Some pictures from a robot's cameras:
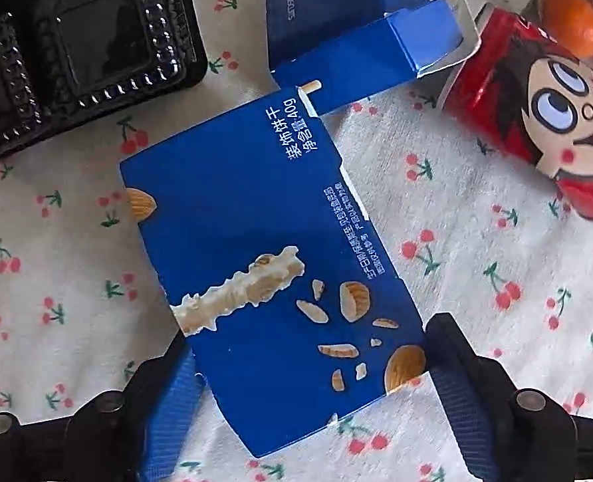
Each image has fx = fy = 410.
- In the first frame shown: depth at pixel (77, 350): 5.3 inches
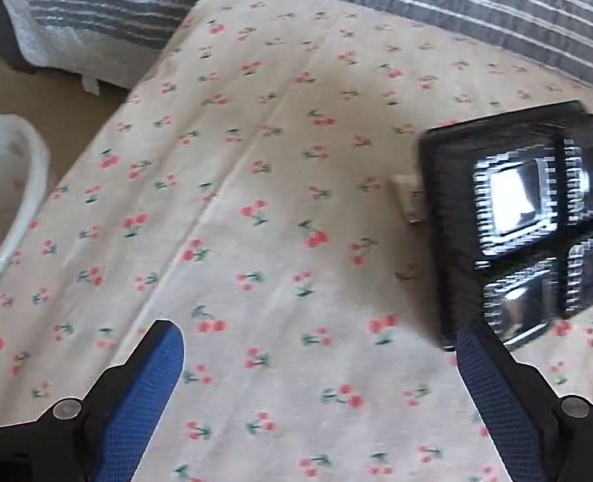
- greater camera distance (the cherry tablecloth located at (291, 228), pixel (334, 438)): The cherry tablecloth located at (291, 228)
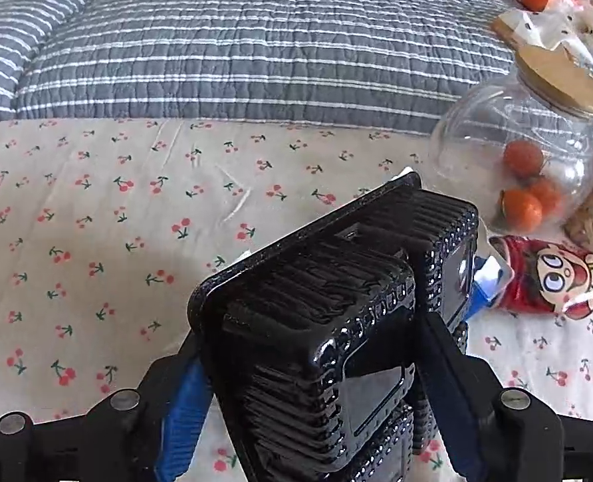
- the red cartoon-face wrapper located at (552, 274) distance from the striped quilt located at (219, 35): 14.0 inches
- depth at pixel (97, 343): 8.8 inches
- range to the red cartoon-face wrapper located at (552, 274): 8.7 inches
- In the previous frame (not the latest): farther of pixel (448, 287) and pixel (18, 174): Pixel (18, 174)
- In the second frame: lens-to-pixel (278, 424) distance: 7.4 inches
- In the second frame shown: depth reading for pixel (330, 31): 12.3 inches
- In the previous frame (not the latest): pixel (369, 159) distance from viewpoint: 10.1 inches
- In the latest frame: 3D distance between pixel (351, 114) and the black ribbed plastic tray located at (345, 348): 12.2 inches
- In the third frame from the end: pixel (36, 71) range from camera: 4.4 inches
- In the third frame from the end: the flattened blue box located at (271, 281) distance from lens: 4.0 inches
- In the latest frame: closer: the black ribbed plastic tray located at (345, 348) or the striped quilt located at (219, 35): The black ribbed plastic tray
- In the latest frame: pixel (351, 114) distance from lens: 14.3 inches
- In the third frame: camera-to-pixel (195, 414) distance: 3.5 inches
